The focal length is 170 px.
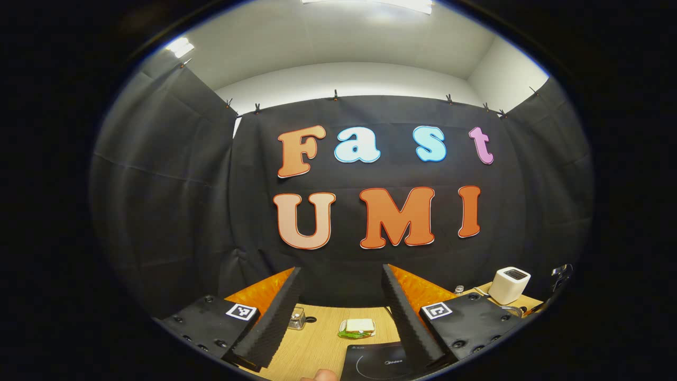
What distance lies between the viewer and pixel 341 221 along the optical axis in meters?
0.80

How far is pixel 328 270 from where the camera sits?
2.487 ft

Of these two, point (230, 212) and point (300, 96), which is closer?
point (230, 212)

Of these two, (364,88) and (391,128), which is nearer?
(391,128)

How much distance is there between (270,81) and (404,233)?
2762 millimetres

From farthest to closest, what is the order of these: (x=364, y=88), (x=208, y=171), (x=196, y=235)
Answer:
(x=364, y=88), (x=208, y=171), (x=196, y=235)

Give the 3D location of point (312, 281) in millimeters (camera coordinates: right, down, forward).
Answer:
(-130, 514, 756)

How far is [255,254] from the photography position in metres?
0.84

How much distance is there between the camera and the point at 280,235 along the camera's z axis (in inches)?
32.86

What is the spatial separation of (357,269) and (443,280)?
1.637 feet

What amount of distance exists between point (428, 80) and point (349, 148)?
88.51 inches

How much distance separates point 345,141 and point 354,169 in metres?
0.20

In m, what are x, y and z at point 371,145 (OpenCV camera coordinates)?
(0.182, -0.292, 0.861)

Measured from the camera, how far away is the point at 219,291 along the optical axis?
0.59m

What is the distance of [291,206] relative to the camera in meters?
0.85

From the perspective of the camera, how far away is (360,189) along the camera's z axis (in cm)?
82.1

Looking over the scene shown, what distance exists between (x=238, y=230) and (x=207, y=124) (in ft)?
2.34

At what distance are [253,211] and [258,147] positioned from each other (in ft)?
1.51

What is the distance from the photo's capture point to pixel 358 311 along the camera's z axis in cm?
60.1

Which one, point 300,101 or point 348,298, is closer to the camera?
point 348,298

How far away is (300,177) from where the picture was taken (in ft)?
2.91

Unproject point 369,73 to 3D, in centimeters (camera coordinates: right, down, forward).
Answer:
(44.9, -192.3, 178.8)

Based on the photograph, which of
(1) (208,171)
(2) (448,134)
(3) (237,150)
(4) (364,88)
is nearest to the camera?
(1) (208,171)
